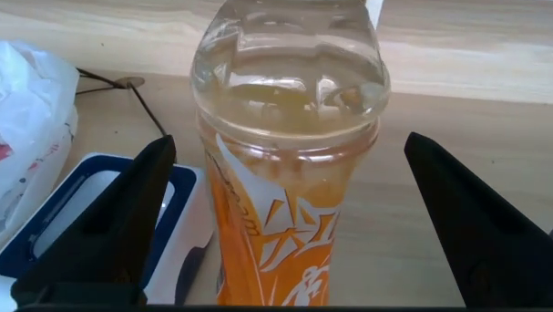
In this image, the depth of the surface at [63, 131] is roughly 11.6 inches.
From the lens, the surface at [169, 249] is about 6.6 inches away.
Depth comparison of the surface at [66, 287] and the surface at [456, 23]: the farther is the surface at [456, 23].
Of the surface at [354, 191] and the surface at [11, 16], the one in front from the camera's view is the surface at [354, 191].
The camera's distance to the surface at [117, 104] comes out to 16.5 inches.
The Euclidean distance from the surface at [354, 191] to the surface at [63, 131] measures 11.8 inches.
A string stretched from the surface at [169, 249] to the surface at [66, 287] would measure 4.5 inches.
